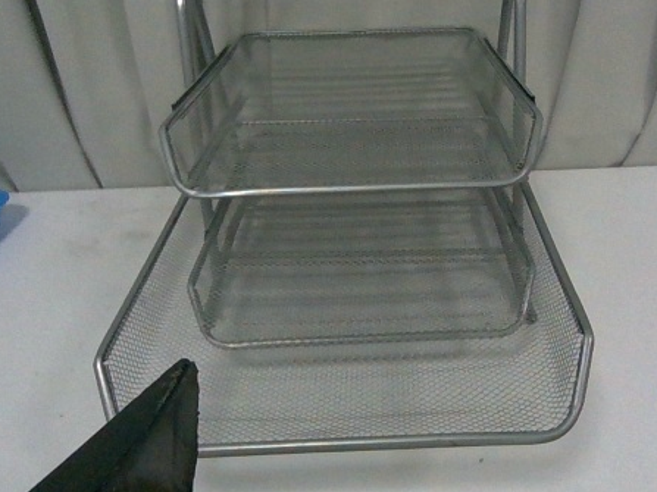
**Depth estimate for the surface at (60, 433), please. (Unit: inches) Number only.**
17.3

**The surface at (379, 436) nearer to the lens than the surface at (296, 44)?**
Yes

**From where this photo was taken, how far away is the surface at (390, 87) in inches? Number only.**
27.4

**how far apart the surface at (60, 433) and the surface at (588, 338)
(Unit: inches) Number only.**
14.6

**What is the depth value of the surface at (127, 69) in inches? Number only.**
26.3

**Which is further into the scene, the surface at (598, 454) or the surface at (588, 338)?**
surface at (598, 454)

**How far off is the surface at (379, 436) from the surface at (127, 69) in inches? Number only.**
21.2

